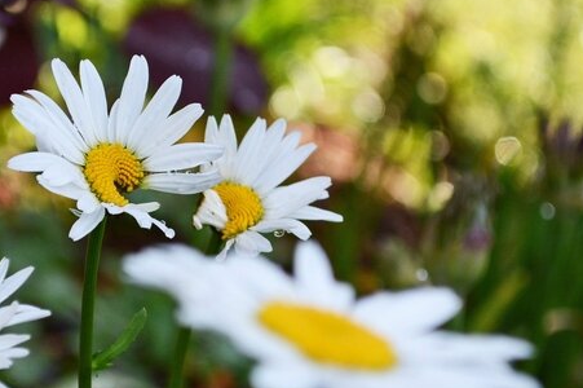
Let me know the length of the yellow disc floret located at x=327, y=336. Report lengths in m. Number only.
0.024
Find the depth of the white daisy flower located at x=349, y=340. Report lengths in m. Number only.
0.292
